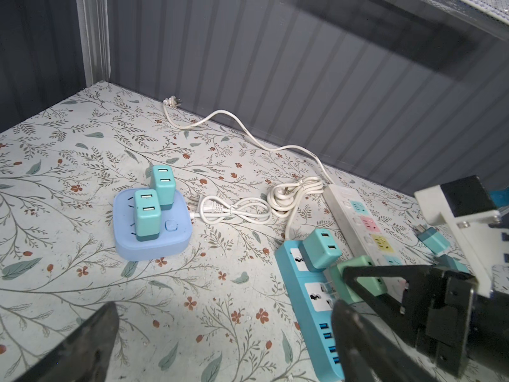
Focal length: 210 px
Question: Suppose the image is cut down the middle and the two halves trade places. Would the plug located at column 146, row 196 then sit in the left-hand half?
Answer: no

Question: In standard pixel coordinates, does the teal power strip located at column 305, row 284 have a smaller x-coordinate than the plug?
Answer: no

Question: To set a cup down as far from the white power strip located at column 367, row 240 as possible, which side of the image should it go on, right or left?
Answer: left

